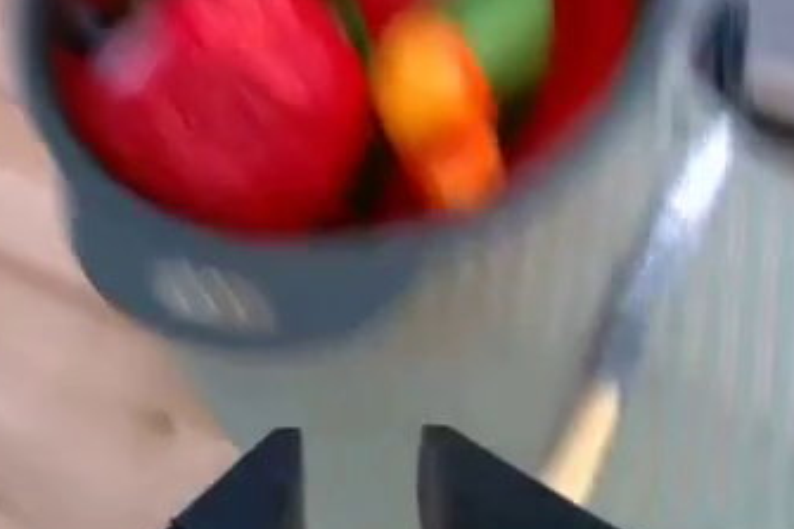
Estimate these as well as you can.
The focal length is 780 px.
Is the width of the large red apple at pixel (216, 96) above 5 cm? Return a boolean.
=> true
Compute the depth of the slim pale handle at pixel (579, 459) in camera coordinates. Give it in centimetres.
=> 25.4 cm
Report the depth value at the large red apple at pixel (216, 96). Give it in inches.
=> 7.8 in
